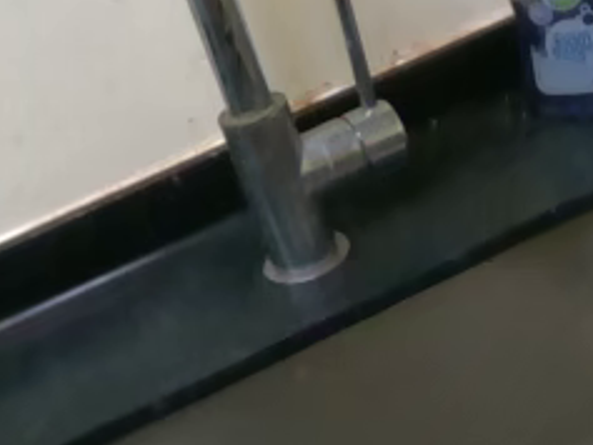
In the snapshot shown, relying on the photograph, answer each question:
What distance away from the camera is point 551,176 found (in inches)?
18.83

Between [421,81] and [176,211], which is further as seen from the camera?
[421,81]

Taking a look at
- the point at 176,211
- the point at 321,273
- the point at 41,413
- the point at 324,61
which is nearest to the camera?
the point at 41,413

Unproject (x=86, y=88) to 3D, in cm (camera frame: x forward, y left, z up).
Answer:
(50.6, 13.3, 8.5)

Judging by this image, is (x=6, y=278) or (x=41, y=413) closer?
(x=41, y=413)

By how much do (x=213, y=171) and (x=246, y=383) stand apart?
16.4cm

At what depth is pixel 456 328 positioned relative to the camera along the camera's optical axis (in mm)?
432

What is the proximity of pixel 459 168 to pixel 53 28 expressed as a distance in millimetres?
267

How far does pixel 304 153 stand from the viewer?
1.479ft

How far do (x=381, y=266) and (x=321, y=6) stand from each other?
20.8 cm

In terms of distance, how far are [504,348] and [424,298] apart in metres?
0.049

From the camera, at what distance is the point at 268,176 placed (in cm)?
44.1

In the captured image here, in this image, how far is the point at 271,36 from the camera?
21.77 inches

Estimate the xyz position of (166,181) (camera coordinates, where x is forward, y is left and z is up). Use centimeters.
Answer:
(51.4, 8.3, 2.7)

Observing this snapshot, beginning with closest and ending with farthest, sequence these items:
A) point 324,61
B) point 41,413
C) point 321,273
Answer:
point 41,413 → point 321,273 → point 324,61

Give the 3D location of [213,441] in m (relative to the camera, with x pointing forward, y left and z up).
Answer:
(0.403, 0.041, -0.105)

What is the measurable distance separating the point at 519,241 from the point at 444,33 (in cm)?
21.3

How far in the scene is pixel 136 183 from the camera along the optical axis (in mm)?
514

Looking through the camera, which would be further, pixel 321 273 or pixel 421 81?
pixel 421 81

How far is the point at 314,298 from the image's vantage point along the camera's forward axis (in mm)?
437

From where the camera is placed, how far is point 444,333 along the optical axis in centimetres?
43.1

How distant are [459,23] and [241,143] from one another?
245 mm

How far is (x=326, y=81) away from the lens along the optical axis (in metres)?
0.577
